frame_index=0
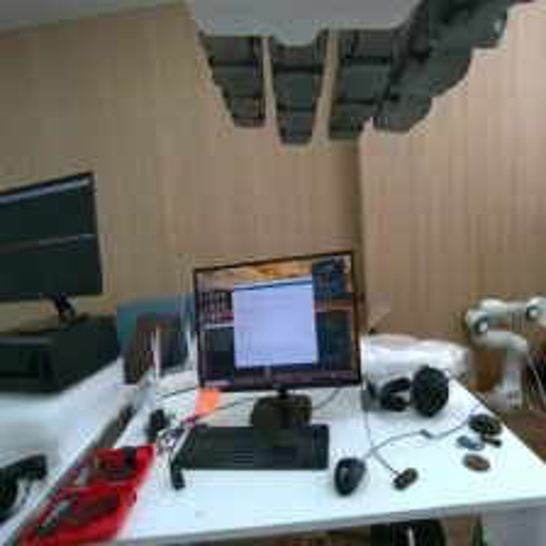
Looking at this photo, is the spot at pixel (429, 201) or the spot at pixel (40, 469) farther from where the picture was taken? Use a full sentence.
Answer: Of the two, the spot at pixel (429, 201) and the spot at pixel (40, 469), the farther is the spot at pixel (429, 201).
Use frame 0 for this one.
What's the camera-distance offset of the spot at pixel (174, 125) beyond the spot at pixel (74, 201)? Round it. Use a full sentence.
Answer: The spot at pixel (174, 125) sits deeper in the scene than the spot at pixel (74, 201), by 1.4 meters.
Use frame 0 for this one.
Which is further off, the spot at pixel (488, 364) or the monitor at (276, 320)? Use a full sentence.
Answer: Checking the spot at pixel (488, 364) against the monitor at (276, 320), the farther from the camera turns out to be the spot at pixel (488, 364).
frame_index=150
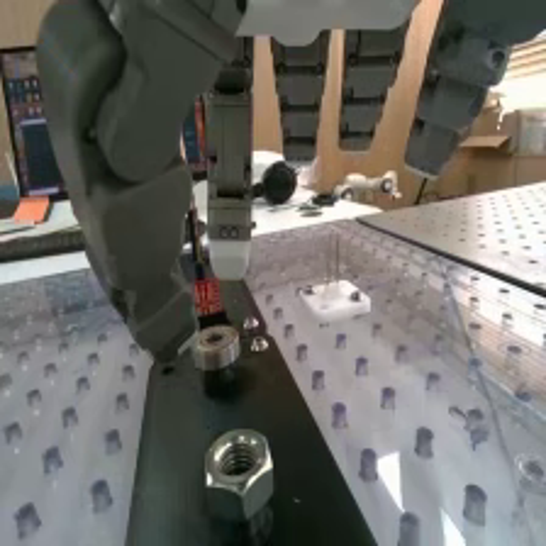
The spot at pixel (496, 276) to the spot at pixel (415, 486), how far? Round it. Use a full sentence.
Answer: The distance of the spot at pixel (496, 276) from the spot at pixel (415, 486) is about 0.2 meters.
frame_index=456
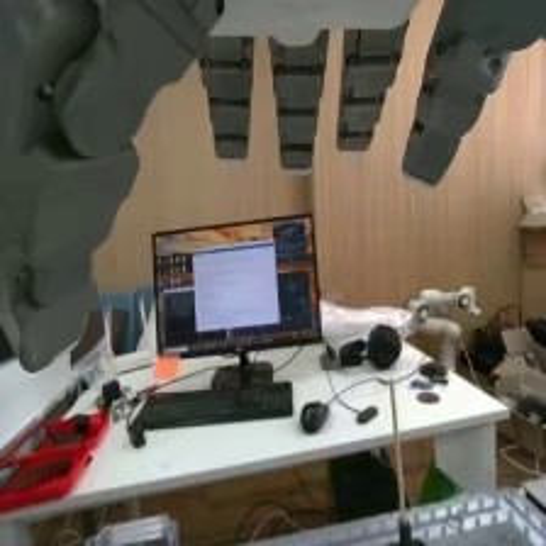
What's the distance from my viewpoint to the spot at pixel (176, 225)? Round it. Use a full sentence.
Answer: The camera is separated from the spot at pixel (176, 225) by 2.6 meters.
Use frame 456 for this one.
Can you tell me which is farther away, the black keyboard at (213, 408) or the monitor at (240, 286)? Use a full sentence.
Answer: Given the black keyboard at (213, 408) and the monitor at (240, 286), the farther one from the lens is the monitor.
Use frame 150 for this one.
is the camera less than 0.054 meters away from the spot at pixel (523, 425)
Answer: No
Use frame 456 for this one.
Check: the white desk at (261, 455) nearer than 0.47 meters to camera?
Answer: No
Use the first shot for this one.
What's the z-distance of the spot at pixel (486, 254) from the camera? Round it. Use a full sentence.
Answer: The photo places the spot at pixel (486, 254) at a depth of 2.5 meters.
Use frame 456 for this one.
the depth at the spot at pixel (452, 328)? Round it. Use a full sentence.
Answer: Measured from the camera, the spot at pixel (452, 328) is 2.5 meters away.
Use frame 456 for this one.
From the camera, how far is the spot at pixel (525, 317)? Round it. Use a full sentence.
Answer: From the lens, the spot at pixel (525, 317) is about 2.9 meters away.
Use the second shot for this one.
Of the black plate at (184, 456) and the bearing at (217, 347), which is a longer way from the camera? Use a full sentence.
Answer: Of the two, the black plate at (184, 456) and the bearing at (217, 347), the farther is the bearing.
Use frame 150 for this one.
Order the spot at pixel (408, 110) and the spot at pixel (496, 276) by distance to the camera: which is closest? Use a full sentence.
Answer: Of the spot at pixel (408, 110) and the spot at pixel (496, 276), the one in front from the camera's view is the spot at pixel (496, 276).
